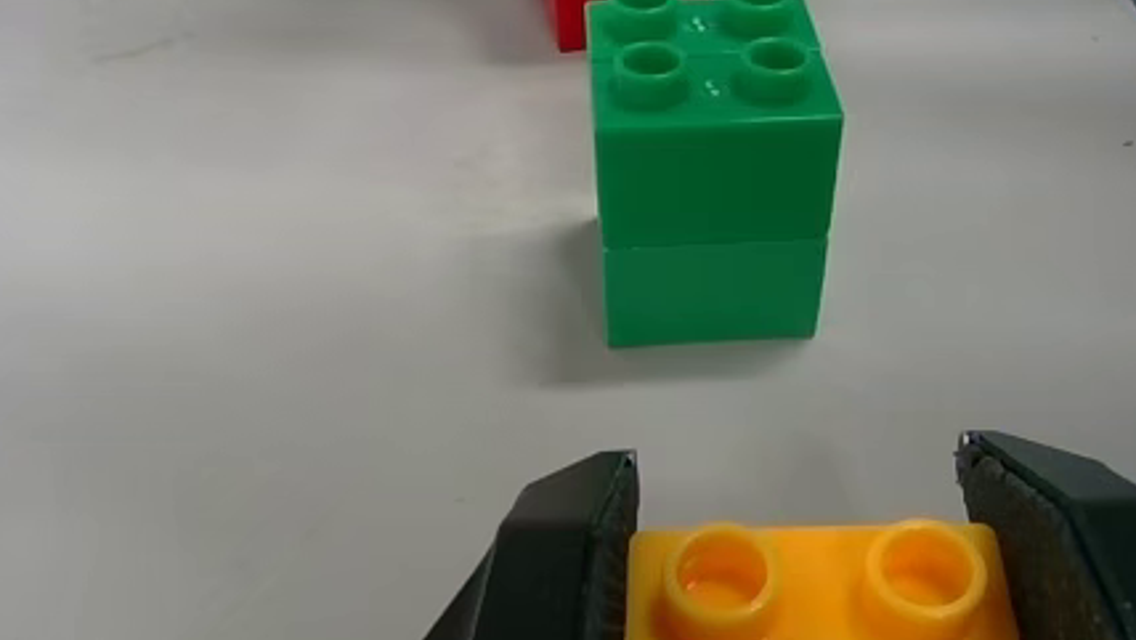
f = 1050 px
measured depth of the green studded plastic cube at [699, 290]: 14.3 cm
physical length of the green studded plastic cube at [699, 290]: 3.0 cm
